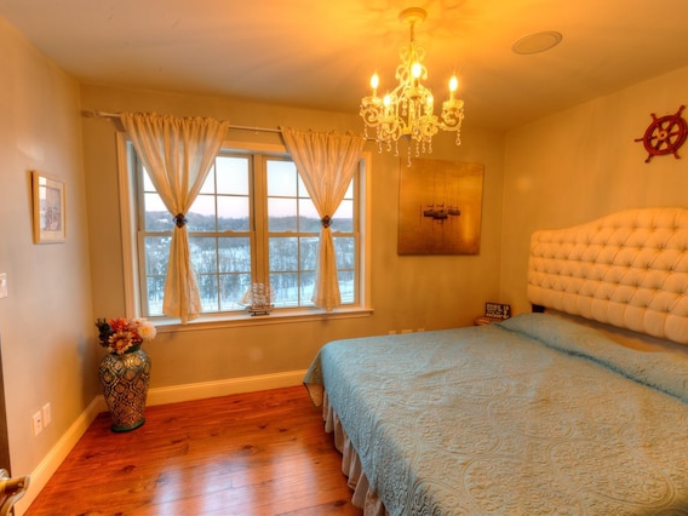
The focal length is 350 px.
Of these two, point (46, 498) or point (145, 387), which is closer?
point (46, 498)

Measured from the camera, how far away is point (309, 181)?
9.87 ft

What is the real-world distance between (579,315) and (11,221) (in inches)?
146

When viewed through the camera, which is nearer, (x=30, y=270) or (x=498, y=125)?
(x=30, y=270)

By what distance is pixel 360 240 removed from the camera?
3328mm

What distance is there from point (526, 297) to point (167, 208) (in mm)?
3278

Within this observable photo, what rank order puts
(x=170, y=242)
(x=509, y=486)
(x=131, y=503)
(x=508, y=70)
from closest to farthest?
(x=509, y=486)
(x=131, y=503)
(x=508, y=70)
(x=170, y=242)

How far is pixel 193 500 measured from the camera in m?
1.87

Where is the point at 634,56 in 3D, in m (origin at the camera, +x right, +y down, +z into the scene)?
(1.72, -1.20, 2.02)

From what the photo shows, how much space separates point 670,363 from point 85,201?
3885mm

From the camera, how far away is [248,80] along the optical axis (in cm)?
248

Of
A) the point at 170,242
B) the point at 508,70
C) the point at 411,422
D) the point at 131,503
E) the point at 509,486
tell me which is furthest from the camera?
the point at 170,242

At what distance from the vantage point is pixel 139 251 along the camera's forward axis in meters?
2.87

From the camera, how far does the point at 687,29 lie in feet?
5.71

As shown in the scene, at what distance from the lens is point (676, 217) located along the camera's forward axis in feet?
6.83

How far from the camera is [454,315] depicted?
3.57 m

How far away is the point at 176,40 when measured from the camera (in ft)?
6.49

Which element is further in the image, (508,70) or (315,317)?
(315,317)

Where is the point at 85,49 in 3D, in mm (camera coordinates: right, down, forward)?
(-1497, -1213, 2088)

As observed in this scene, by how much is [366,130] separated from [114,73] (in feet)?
6.02

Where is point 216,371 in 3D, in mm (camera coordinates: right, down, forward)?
(-1066, 949, 2978)

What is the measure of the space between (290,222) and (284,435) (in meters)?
1.72

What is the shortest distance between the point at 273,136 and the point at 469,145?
74.8 inches
